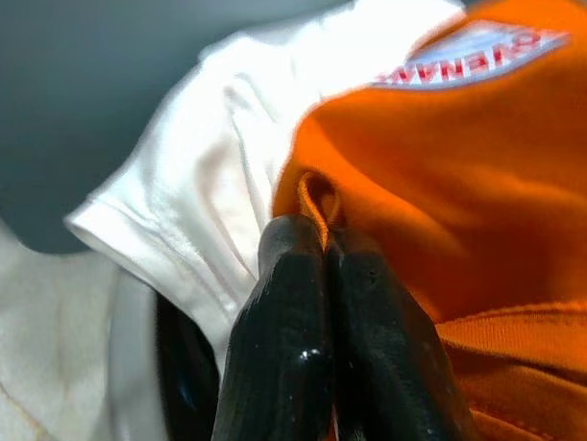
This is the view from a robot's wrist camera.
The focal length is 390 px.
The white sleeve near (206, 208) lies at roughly 5.7 in from the camera.
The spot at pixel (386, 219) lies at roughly 3.7 in from the camera.
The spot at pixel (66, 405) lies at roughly 24.3 in from the camera.
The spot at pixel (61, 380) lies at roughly 24.9 in from the camera.
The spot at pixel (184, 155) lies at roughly 6.1 in from the camera.
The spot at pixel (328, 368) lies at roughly 2.2 in from the camera.
